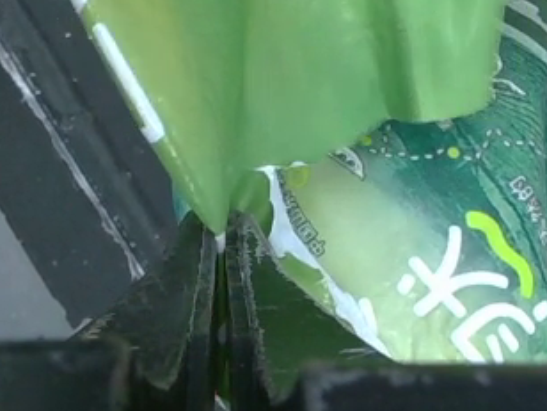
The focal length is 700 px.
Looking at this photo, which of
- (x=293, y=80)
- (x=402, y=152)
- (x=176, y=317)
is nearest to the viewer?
(x=176, y=317)

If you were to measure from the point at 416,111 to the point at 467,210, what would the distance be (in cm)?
3.5

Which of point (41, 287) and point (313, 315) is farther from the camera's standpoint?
point (41, 287)

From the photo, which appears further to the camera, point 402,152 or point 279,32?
point 402,152

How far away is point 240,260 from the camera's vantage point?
11.3 cm

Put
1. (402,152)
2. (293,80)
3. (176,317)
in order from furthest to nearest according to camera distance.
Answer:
(402,152), (293,80), (176,317)

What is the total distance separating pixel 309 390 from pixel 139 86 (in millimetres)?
89

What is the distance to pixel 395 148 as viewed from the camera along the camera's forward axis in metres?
0.17

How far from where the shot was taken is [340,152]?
0.17 metres

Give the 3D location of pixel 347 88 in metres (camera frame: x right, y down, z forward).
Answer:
(0.015, -0.025, 0.146)

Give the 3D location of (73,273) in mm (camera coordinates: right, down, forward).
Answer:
(-97, 32, 338)

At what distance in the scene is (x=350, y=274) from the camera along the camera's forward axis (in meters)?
0.17

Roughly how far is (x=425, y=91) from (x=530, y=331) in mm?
66

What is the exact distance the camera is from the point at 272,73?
0.462 feet

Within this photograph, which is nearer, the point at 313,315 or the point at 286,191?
the point at 313,315

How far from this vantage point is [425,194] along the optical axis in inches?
6.70

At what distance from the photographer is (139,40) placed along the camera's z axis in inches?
4.61

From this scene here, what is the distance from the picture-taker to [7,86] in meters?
0.32

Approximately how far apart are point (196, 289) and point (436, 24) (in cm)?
7.1

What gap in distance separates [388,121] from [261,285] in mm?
79

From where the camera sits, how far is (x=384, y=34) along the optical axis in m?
0.14

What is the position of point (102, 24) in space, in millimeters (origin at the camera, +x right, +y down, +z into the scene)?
(-29, -30, 113)

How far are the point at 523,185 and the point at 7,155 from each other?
248mm
